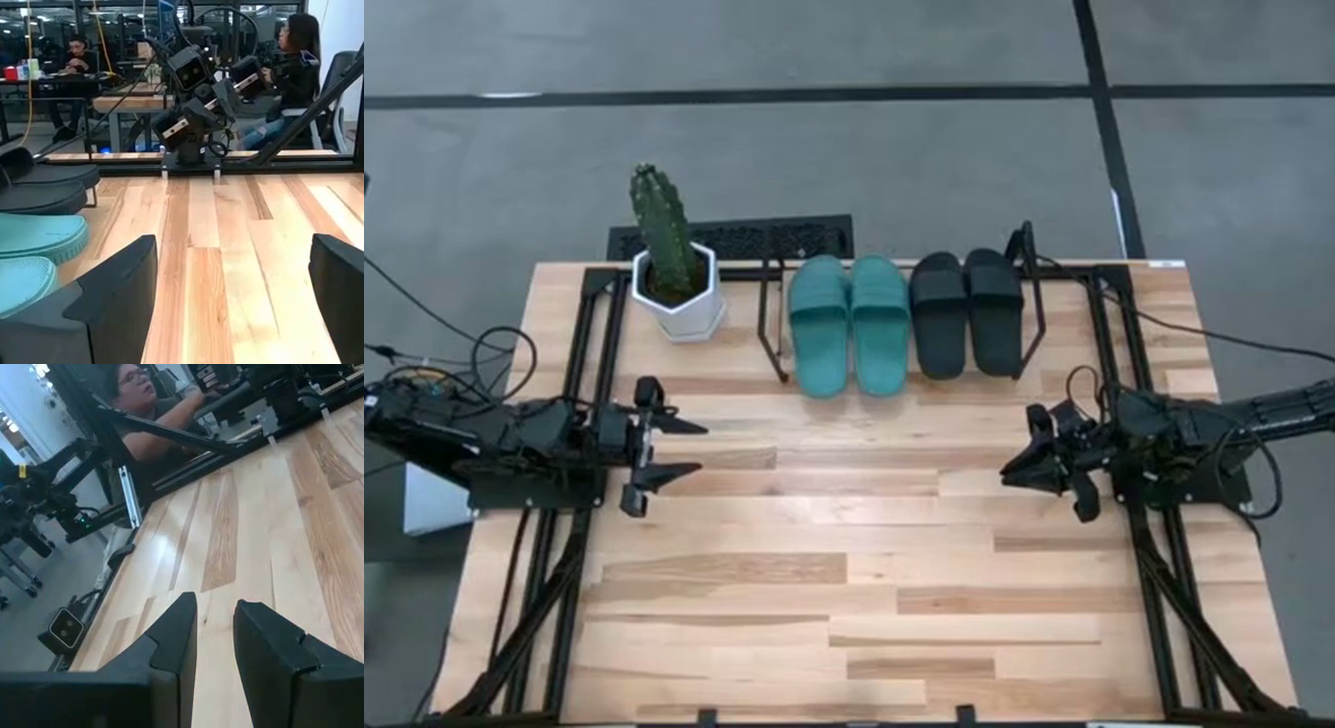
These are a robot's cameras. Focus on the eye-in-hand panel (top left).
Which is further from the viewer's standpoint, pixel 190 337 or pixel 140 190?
pixel 140 190

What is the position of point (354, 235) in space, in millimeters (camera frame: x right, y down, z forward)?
(245, 77, 503)

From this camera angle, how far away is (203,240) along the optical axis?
507 mm

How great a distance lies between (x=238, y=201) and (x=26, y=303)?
0.421 metres

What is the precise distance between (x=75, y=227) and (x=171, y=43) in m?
0.357

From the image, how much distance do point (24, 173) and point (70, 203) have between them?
15.5cm

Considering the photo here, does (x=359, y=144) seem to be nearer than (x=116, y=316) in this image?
No

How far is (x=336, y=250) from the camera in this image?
0.087 m

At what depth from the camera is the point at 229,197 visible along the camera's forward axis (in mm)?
652

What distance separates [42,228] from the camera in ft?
1.315

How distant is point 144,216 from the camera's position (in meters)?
0.586

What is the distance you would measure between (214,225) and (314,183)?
0.271m

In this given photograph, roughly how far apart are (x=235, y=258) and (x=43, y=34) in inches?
174.36

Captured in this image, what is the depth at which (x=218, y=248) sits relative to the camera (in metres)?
0.485

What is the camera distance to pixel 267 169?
0.770 m

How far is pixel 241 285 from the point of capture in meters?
0.407

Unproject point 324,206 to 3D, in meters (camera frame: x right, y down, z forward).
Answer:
(0.241, 0.042, 0.600)

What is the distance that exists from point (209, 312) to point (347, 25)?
4231 millimetres

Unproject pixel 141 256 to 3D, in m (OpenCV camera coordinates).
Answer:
(-0.009, 0.018, 0.086)

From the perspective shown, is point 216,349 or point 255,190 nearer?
point 216,349

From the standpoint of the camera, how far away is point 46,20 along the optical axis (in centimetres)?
415.0

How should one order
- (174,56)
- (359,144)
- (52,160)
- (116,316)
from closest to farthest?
(116,316), (174,56), (359,144), (52,160)

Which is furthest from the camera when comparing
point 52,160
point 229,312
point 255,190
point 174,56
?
point 52,160
